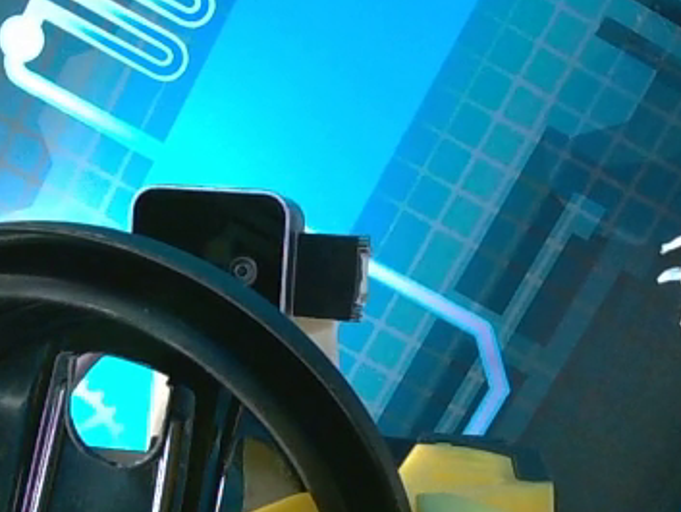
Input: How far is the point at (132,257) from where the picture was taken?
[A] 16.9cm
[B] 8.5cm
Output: B
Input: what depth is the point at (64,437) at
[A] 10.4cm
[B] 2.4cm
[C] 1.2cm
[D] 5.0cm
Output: A
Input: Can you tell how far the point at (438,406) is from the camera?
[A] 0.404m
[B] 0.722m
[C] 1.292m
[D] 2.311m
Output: B
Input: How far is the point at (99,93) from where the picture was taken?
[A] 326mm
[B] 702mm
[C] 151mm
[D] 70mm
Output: B
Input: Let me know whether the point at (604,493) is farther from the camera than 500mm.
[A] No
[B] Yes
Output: B
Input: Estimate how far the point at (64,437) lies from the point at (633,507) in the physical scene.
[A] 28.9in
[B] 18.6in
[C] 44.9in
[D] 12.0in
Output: A
